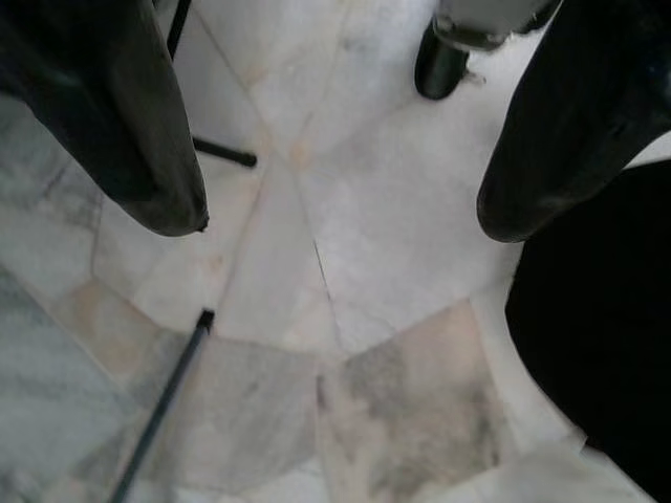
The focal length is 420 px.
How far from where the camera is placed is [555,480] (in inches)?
29.36

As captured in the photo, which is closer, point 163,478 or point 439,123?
point 439,123

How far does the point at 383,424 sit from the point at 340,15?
66.7cm

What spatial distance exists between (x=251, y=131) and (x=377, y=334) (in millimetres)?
387

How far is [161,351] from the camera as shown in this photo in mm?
736

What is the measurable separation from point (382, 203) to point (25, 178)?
592mm

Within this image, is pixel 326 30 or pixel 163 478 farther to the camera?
pixel 163 478

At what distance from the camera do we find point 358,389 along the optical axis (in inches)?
28.56

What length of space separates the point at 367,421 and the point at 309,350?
16.6 centimetres

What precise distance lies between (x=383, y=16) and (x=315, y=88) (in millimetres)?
141

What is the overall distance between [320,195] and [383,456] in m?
0.48

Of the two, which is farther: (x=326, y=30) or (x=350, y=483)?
(x=350, y=483)

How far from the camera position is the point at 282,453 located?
762mm

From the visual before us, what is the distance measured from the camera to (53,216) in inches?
27.55

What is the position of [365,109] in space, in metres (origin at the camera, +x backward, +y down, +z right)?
(-0.632, -0.228, 0.046)

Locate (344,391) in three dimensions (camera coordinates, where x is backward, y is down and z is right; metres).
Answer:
(-0.728, 0.229, 0.016)

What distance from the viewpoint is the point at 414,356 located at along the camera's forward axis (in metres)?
0.71

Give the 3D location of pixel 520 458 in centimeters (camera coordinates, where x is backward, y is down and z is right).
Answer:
(-73.7, 35.3, 32.9)

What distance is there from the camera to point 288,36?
0.62 meters

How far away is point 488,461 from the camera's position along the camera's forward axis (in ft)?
2.43

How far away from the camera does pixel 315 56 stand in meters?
0.62
